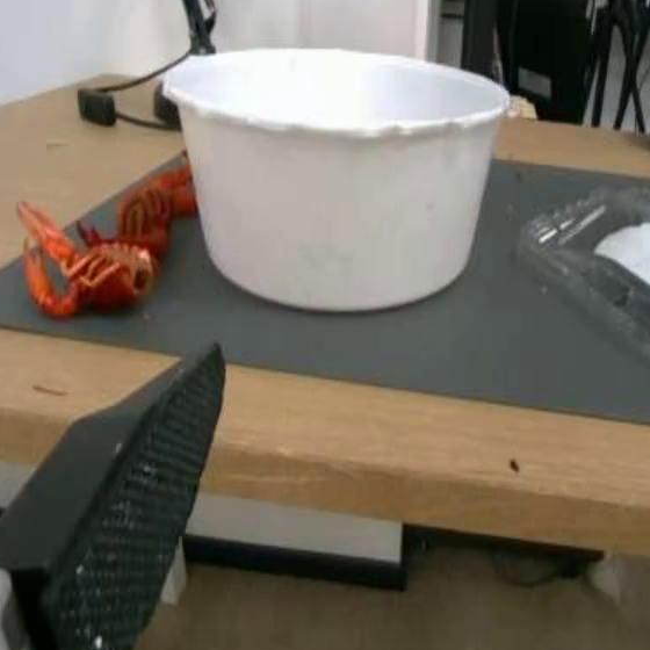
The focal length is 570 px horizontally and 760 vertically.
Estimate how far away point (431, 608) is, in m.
1.161
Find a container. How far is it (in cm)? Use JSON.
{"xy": [340, 161], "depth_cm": 29.1}
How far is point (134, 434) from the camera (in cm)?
8.5
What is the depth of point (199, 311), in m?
0.331
